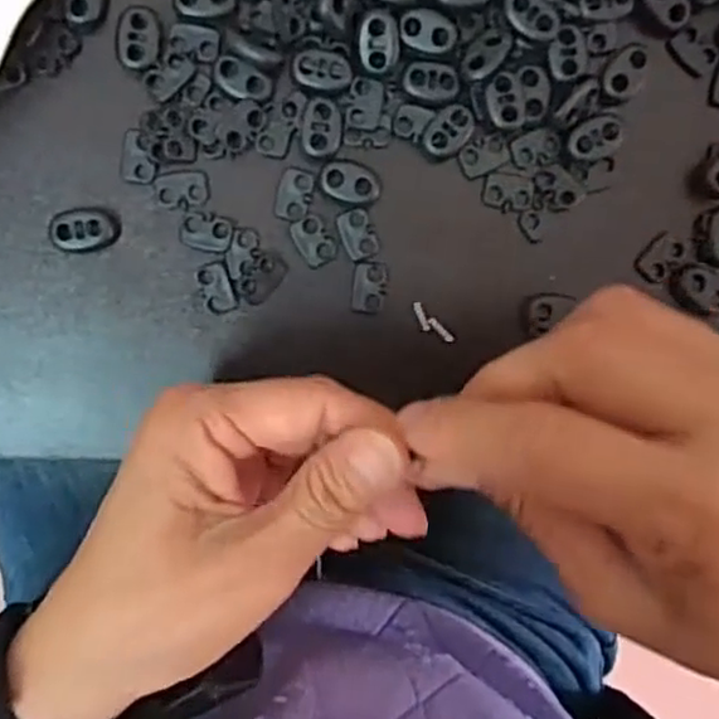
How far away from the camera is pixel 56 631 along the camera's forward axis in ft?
0.758

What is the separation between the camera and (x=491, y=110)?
0.297 m

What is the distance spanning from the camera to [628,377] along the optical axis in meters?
0.192

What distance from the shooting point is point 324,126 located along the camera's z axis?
297mm

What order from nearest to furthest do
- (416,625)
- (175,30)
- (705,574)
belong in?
(705,574) → (175,30) → (416,625)

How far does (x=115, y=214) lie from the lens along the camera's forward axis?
0.296m

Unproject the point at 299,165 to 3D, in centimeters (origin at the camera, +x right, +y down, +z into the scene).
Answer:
(-2.2, -6.9, 29.9)

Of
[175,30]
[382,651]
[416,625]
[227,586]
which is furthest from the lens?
[416,625]

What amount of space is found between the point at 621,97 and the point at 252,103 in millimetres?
132

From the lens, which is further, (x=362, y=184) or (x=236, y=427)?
(x=362, y=184)

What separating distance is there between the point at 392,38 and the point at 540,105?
0.058 m

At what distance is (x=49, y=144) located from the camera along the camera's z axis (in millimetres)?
294

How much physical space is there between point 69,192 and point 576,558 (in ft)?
0.688

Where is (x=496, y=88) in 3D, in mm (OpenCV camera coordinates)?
(48, -95, 296)

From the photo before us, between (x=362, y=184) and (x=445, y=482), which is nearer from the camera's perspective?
(x=445, y=482)

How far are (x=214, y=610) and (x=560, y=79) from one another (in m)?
0.215

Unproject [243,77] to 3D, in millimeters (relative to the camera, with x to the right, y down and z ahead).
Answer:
(-40, -98, 293)

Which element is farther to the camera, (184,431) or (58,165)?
(58,165)

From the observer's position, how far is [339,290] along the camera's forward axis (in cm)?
30.5

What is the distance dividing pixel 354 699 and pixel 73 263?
7.86 inches

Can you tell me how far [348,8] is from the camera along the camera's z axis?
0.287 metres

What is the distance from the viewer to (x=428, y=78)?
29.7cm

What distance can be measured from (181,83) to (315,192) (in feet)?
0.193
